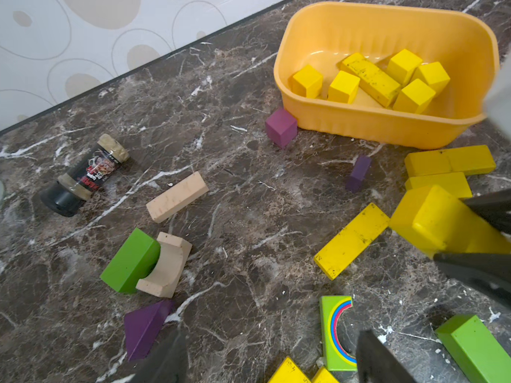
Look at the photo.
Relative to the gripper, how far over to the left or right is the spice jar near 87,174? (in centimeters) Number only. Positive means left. +22.9
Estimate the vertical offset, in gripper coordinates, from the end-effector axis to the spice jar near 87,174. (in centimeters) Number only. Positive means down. +2.4
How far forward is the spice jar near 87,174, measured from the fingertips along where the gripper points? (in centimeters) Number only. 23.0
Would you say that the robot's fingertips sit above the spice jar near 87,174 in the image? no
